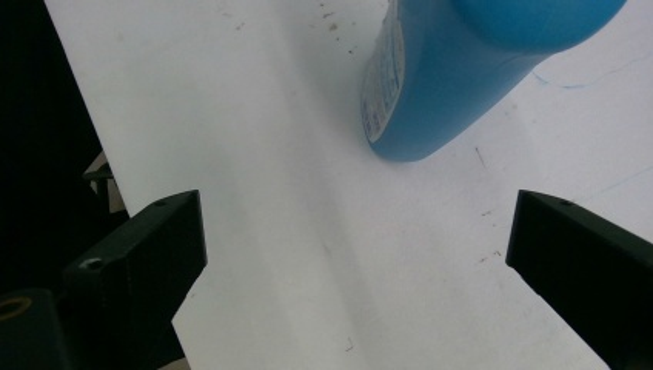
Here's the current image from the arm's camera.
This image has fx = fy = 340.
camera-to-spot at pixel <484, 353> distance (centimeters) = 21.8
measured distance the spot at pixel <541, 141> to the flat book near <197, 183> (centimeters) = flat book not found
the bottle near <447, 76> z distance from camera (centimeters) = 10.9
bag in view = no
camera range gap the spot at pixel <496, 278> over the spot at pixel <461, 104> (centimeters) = 10.0
